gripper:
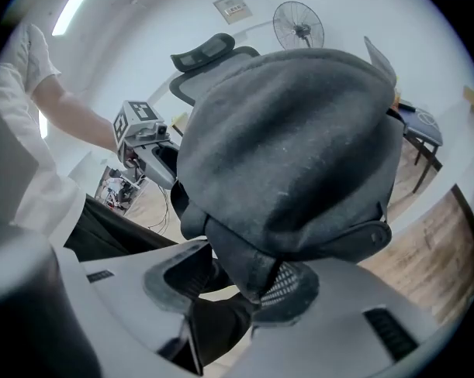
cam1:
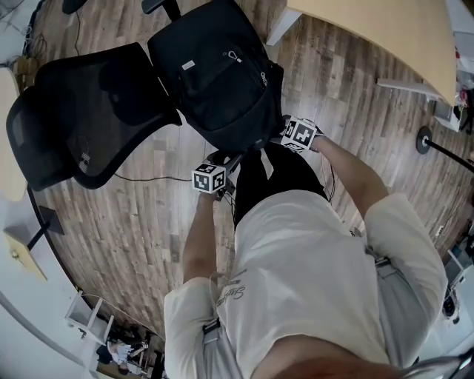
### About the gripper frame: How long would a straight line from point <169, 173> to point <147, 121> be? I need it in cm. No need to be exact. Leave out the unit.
11

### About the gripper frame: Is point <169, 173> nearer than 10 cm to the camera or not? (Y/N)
N.

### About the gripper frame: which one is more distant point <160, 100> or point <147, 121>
point <160, 100>

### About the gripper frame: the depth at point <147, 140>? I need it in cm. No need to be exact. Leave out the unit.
17

